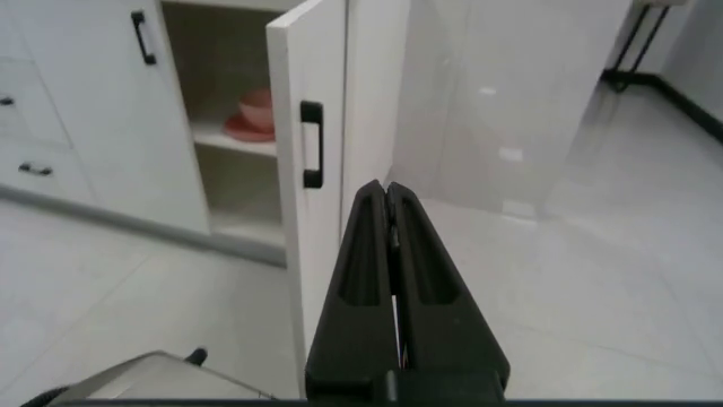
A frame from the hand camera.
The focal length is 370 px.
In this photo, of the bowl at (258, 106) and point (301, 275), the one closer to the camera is point (301, 275).
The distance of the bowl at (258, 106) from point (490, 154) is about 81.4 cm.
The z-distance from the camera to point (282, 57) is 30.4 cm.
